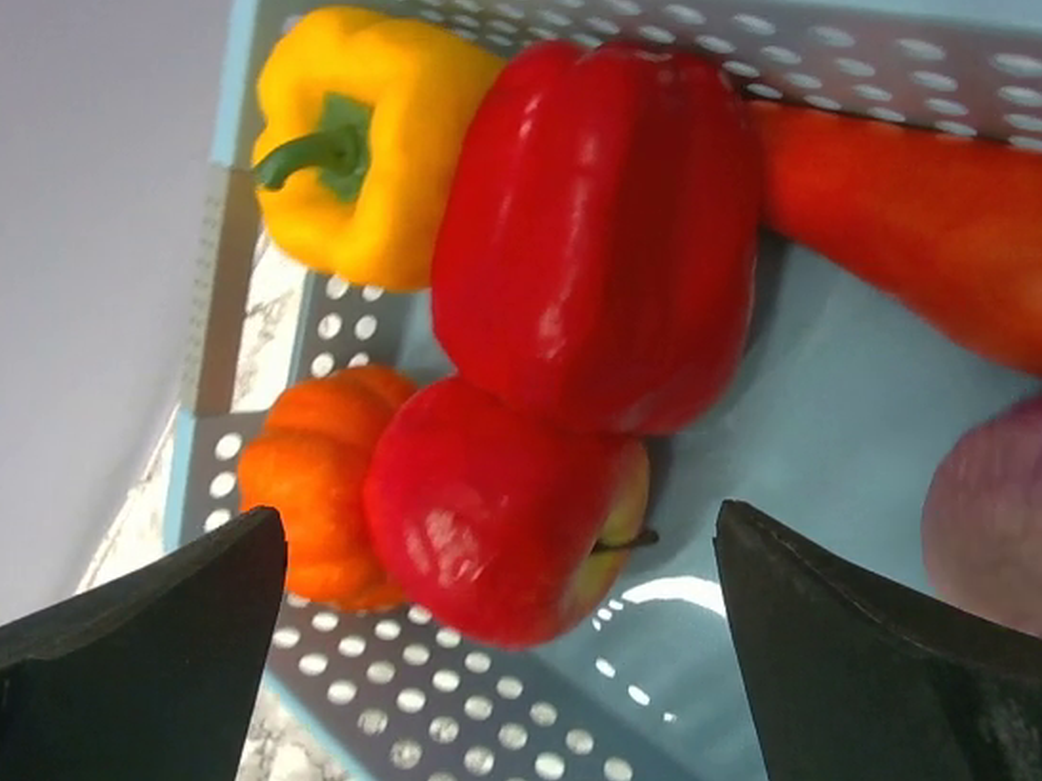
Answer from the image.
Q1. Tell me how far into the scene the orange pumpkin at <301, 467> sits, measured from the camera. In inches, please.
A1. 8.8in

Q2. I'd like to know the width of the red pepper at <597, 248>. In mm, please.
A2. 75mm

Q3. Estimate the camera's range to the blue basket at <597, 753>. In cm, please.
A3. 23.0cm

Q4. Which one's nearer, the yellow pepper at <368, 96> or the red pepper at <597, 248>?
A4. the red pepper

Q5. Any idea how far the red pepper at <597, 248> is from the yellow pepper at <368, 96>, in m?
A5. 0.076m

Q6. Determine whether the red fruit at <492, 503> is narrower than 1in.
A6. no

